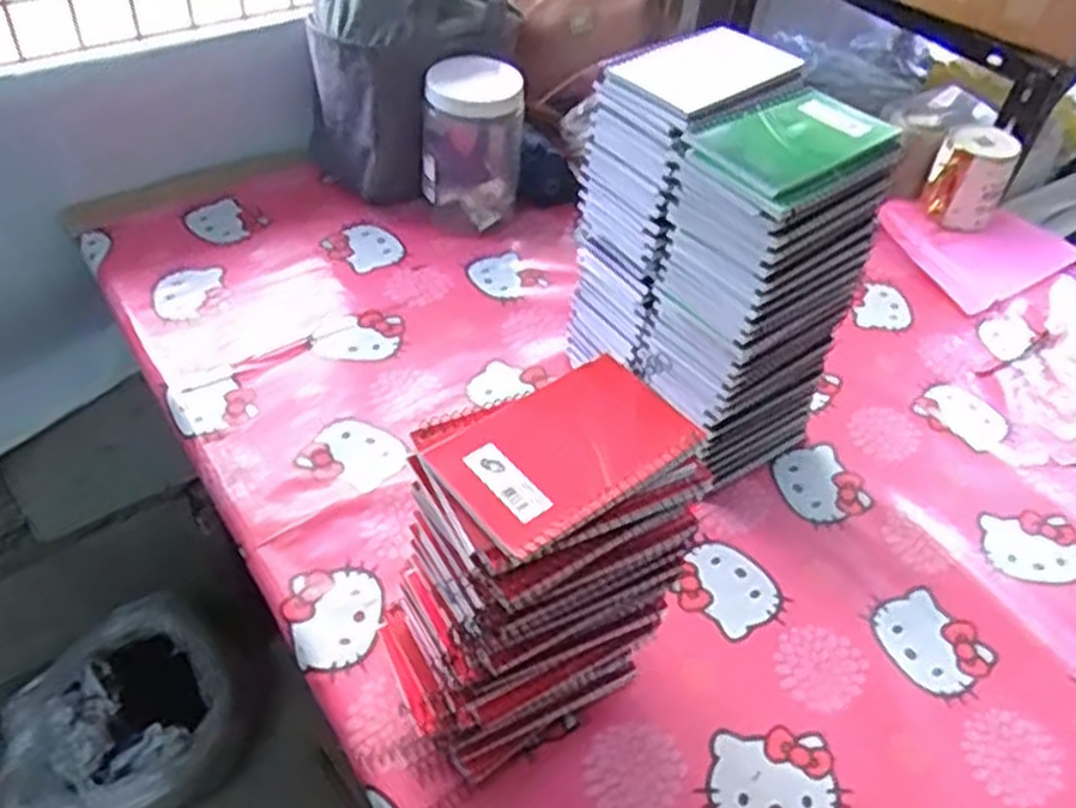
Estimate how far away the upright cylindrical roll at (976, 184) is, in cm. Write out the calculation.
Endpoints: (993, 125), (945, 228)
Real size ≈ 12.8 cm
Size in the image = √((993 − 945)² + (228 − 125)²) = 114 px
Focal length ≈ 920 px
Depth = focal length × real size / size in the image = 920 × 12.8 / 114 = 103.3 cm
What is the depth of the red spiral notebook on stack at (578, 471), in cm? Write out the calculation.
Endpoints: (465, 512), (652, 390)
Real size ≈ 11.9 cm
Size in the image = √((652 − 465)² + (512 − 390)²) = 223 px
Depth = focal length × real size / size in the image = 920 × 11.9 / 223 = 49.1 cm
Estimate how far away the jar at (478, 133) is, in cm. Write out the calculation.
Endpoints: (485, 56), (479, 232)
Real size ≈ 18.7 cm
Size in the image = √((485 − 479)² + (232 − 56)²) = 176 px
Depth = focal length × real size / size in the image = 920 × 18.7 / 176 = 97.8 cm
